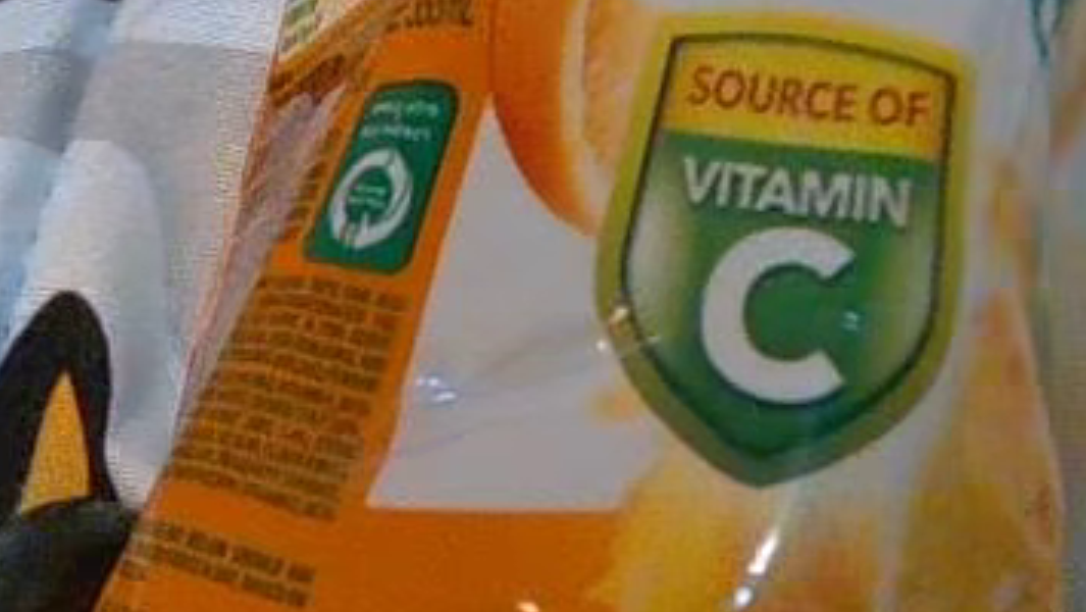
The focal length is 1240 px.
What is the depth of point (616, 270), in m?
0.061
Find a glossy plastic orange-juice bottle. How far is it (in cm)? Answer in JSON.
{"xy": [613, 497], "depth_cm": 5.8}
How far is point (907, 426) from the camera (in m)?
0.060
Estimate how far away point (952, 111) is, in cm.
6.2
